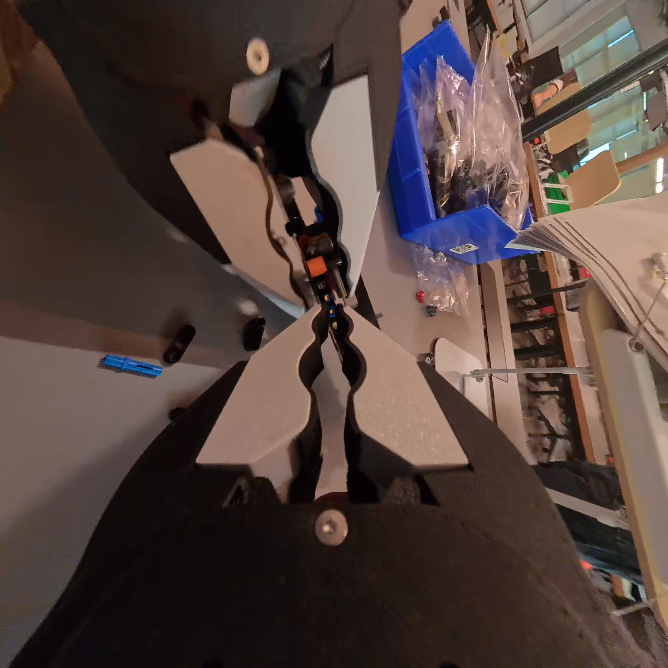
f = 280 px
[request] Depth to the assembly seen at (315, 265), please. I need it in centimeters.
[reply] Estimated at 13.5 centimeters.
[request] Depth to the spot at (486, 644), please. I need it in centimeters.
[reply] Estimated at 3.8 centimeters.
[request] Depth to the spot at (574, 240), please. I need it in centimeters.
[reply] Estimated at 28.0 centimeters.
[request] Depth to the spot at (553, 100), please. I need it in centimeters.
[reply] Estimated at 183.3 centimeters.
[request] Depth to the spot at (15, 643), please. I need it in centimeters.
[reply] Estimated at 10.1 centimeters.
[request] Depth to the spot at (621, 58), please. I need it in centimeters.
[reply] Estimated at 485.9 centimeters.
